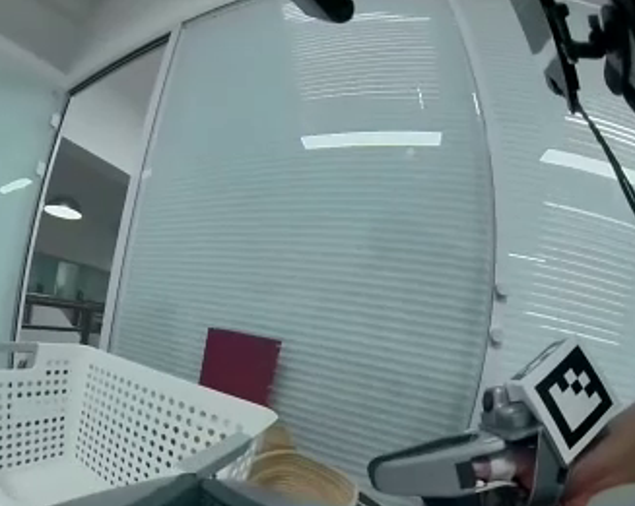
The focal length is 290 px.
The scene depth at pixel <321, 268> is 78.8 cm.
The camera is separated from pixel <280, 227> by 84.2 cm.
The z-distance from the camera to pixel <348, 82> is 94.7 cm.
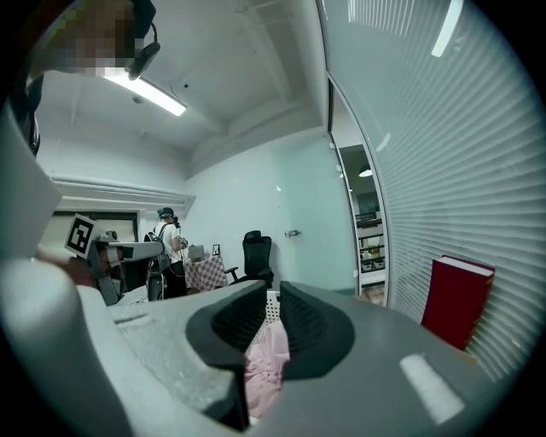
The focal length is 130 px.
The scene depth at pixel <337, 287> is 159.1 cm.
The camera is separated from pixel <194, 201> by 265.6 cm.
The z-distance from the camera to pixel <299, 241> is 179.4 cm.
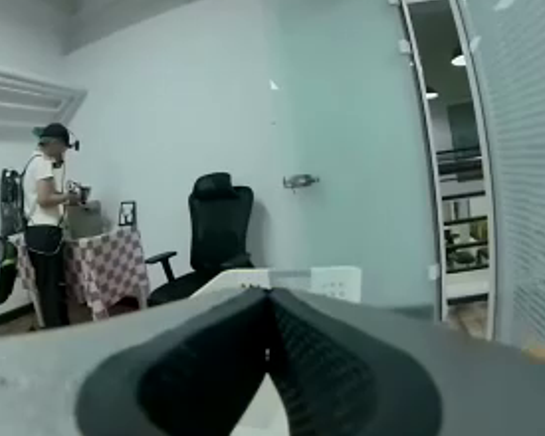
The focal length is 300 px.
The scene depth at pixel <0, 74> is 166.0 cm.
The camera is separated from pixel <153, 42> by 213.1 cm.
The z-distance from the camera to pixel <38, 36> is 217.9 cm.
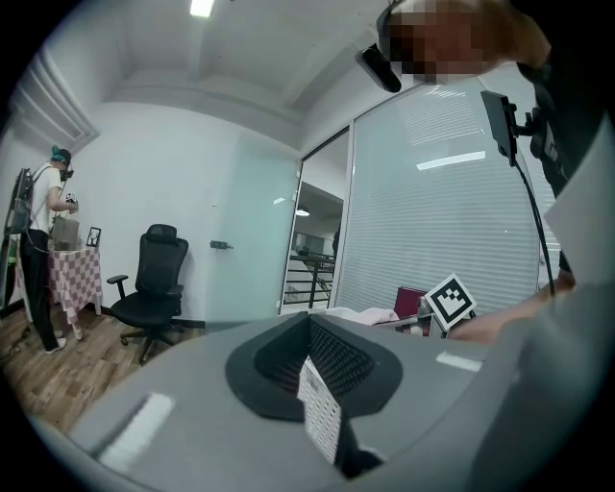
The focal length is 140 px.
The scene depth at pixel <236, 204> is 152.7 cm.
The camera is separated from pixel <285, 150> by 179.8 cm.
The z-distance from the camera to pixel <422, 206> is 65.1 cm.
